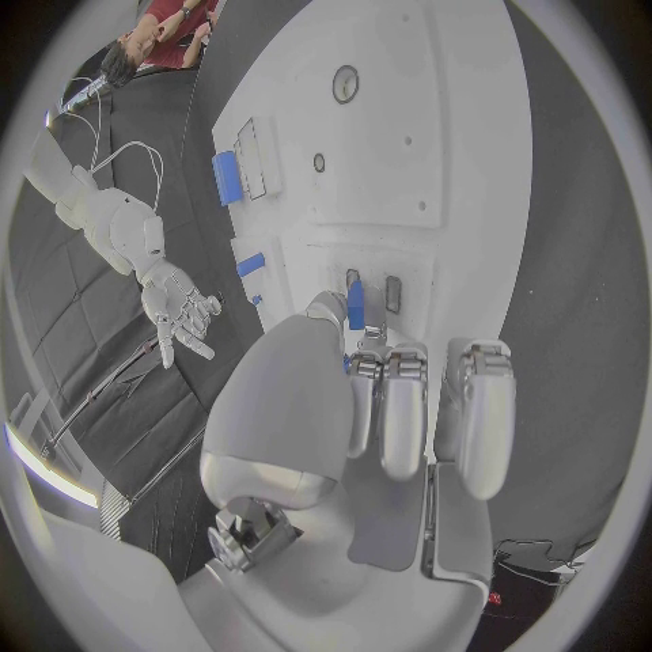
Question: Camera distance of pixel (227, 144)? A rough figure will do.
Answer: about 20 centimetres

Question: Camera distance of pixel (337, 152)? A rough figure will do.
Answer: about 11 centimetres

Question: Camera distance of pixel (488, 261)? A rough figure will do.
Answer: about 8 centimetres

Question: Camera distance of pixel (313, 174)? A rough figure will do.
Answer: about 13 centimetres

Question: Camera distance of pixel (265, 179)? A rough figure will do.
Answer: about 16 centimetres

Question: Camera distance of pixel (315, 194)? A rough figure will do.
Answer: about 14 centimetres

